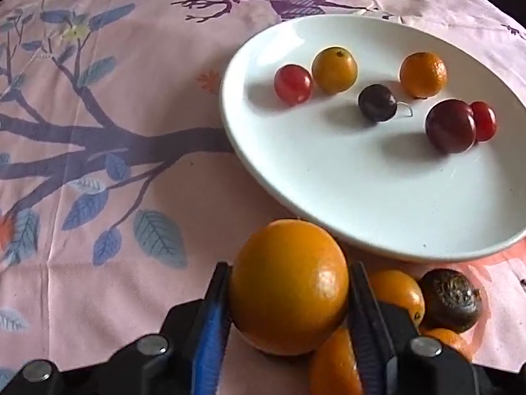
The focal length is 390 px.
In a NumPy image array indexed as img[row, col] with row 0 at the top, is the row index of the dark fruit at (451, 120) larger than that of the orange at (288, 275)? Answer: no
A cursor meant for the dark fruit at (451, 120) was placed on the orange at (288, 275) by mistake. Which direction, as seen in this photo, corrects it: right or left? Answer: right
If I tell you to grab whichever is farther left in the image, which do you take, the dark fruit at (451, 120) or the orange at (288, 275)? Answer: the orange
